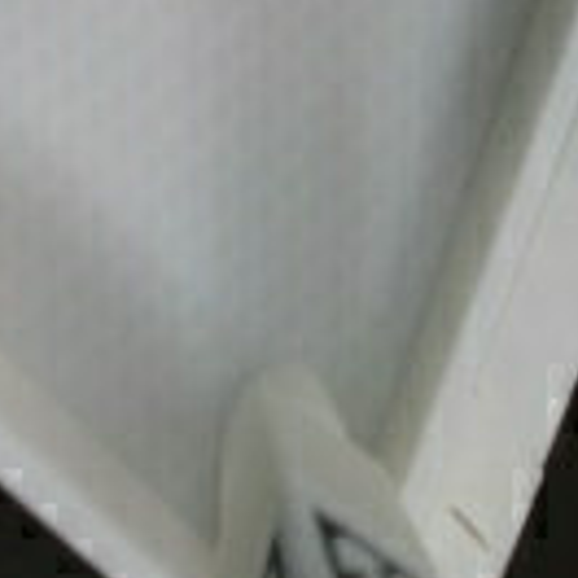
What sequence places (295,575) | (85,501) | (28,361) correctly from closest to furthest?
(295,575) → (85,501) → (28,361)

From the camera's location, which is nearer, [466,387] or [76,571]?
[466,387]

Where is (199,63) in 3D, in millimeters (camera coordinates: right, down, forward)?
(-21, -30, 168)

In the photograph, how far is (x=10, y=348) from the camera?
0.552 feet

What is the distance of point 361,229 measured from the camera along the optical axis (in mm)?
176

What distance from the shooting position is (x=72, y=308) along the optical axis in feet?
0.556

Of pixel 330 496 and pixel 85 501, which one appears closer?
pixel 330 496

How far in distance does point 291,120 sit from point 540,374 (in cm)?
6.8

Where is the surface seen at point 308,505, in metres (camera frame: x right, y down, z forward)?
(0.003, 0.019, 0.108)

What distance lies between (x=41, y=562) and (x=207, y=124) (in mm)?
75

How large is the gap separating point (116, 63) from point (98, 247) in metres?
0.025

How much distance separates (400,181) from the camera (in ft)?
0.578

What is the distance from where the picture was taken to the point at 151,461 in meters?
0.174

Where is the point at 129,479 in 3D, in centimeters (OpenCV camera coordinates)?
(-3.9, 2.6, 16.9)

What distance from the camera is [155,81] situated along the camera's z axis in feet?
0.549

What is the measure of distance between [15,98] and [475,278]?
10.9 cm

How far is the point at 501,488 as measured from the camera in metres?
0.159

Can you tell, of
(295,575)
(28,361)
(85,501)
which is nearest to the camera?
(295,575)

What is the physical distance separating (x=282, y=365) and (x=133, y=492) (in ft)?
0.132

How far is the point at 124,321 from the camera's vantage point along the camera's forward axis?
0.561ft

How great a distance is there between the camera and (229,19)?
0.168m

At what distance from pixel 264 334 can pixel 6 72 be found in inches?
2.72

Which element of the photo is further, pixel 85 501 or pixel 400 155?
pixel 400 155
